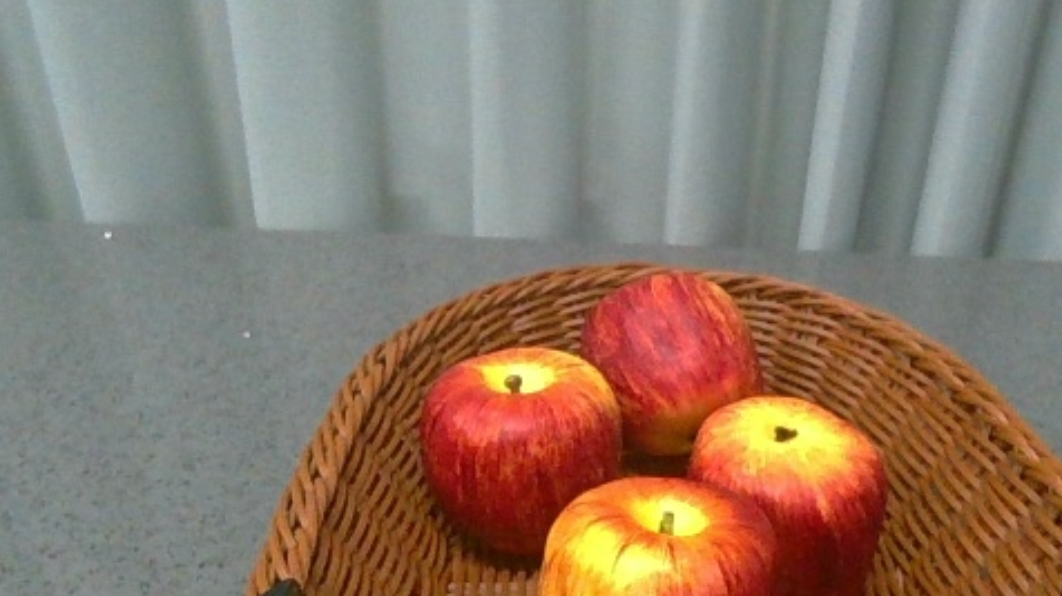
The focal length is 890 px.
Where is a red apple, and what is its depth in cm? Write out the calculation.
Position in the image: (523, 431)
Opposite edges: (445, 508), (589, 364)
Apparent span = √((589 - 445)² + (508 - 364)²) = 204 px
Physical span ≈ 7.1 cm
Distance from the camera = focal length × physical span / apparent span = 890 × 7.1 / 204 = 31.0 cm
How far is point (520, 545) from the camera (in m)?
0.310
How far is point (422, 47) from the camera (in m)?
0.633
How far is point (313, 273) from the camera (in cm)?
59.1
